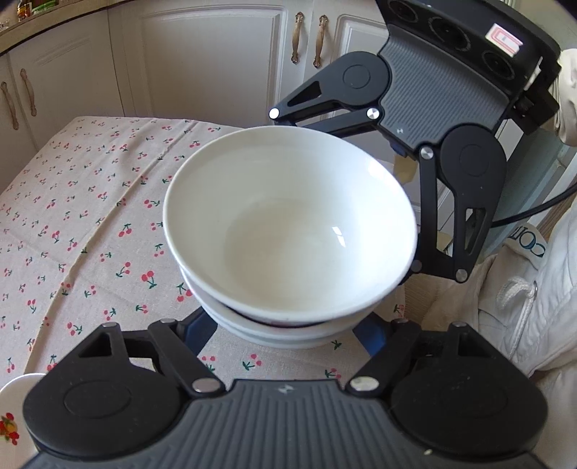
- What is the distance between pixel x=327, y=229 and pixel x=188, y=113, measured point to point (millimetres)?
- 793 millimeters
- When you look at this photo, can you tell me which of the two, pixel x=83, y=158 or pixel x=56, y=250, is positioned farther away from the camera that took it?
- Pixel x=83, y=158
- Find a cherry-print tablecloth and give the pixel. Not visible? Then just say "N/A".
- x=90, y=216
